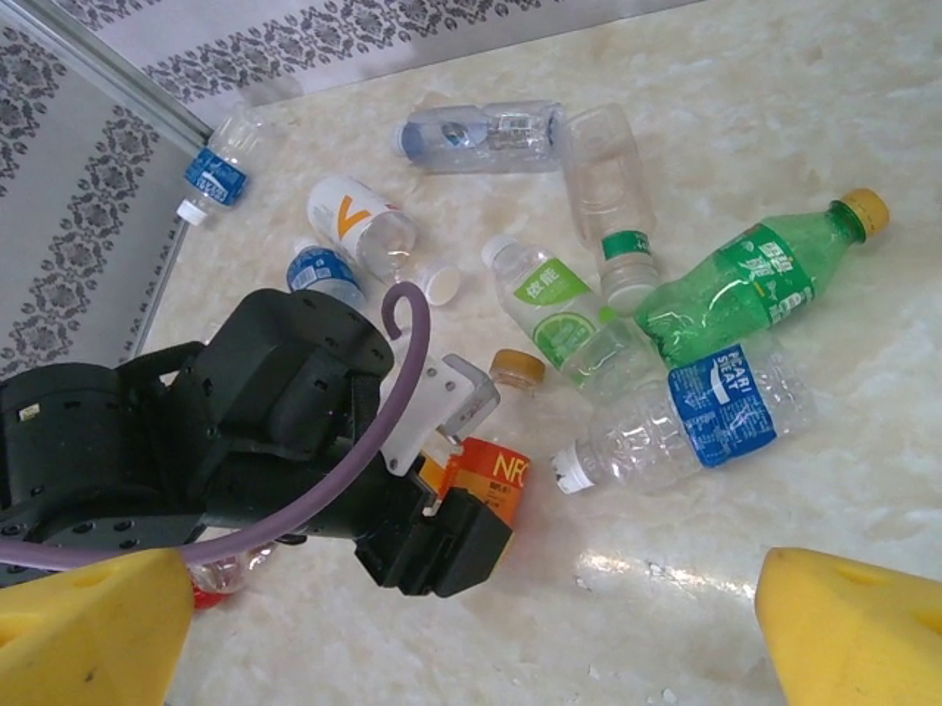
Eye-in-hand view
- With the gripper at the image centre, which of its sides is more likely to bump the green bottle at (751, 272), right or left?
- Right
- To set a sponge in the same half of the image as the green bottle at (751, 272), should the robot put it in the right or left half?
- Right
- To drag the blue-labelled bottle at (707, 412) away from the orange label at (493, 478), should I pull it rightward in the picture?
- Yes
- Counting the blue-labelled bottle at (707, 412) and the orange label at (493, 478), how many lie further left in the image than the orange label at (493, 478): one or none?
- None
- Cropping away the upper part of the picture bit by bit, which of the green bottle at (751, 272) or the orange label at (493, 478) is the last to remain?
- The orange label
